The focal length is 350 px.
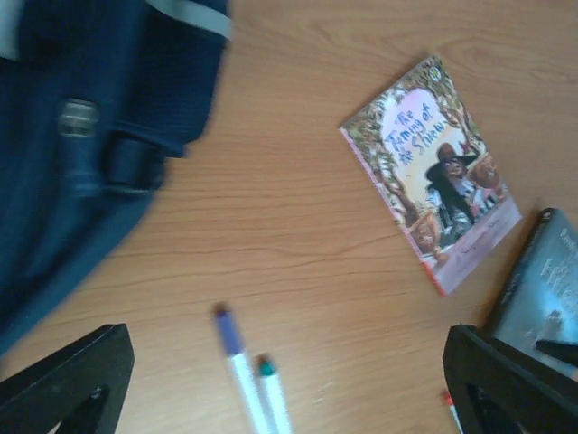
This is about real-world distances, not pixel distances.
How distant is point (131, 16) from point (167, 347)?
0.647 ft

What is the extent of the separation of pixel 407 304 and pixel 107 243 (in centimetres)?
26.1

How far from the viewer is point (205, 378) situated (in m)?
0.25

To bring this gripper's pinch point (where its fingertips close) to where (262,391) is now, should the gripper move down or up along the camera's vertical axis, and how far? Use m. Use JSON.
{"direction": "down", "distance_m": 0.094}

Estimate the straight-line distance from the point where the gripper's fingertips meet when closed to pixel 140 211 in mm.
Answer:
144

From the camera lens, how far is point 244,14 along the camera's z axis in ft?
0.87

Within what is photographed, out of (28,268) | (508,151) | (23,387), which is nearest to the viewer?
(23,387)

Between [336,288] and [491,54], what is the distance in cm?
31.4

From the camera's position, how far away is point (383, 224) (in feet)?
1.04

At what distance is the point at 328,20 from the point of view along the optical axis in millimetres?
294

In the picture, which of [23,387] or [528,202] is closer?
[23,387]

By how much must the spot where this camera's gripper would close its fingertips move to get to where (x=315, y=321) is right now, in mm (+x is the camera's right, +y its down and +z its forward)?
(24, 49, 192)

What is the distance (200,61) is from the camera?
19.0 cm

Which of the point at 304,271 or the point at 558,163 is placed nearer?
the point at 304,271

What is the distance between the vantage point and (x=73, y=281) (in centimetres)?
18.9

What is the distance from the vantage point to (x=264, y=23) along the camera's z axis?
0.888 ft

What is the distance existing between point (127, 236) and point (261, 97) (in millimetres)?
140

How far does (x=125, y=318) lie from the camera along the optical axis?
0.23 meters

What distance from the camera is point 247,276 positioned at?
0.26 meters

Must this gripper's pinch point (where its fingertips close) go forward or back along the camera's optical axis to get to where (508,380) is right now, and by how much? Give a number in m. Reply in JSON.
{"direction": "back", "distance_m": 0.028}

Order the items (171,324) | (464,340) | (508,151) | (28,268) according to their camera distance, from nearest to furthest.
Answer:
(464,340), (28,268), (171,324), (508,151)

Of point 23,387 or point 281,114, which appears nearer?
point 23,387

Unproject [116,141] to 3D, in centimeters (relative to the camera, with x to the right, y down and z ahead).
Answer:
(-8.7, -4.0, 18.2)

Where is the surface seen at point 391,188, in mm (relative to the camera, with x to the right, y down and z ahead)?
(95, -27, 318)

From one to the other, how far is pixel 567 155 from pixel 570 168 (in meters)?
0.02

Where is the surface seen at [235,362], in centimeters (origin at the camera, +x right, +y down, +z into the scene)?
(-3.6, 10.2, 25.1)

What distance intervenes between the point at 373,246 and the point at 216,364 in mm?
162
